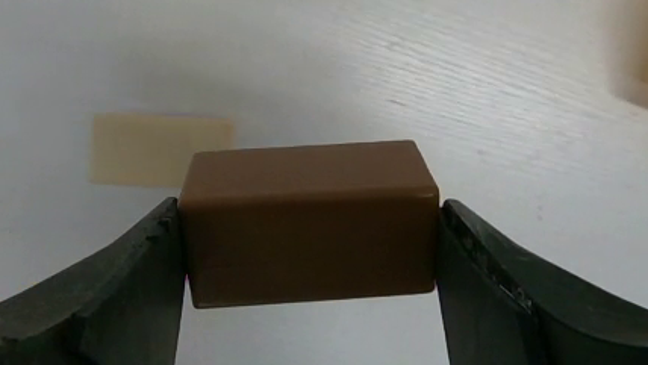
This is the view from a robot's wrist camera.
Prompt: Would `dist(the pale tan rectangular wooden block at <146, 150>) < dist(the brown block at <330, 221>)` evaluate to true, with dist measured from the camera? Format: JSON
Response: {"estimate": "no"}

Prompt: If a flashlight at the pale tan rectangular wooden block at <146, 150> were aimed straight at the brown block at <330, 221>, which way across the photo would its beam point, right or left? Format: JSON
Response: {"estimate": "right"}

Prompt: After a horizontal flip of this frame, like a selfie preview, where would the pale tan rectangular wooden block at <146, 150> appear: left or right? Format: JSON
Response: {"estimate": "right"}

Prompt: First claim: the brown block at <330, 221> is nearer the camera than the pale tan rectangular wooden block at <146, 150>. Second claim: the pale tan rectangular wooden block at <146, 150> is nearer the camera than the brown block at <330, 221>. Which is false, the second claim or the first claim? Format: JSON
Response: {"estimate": "the second claim"}

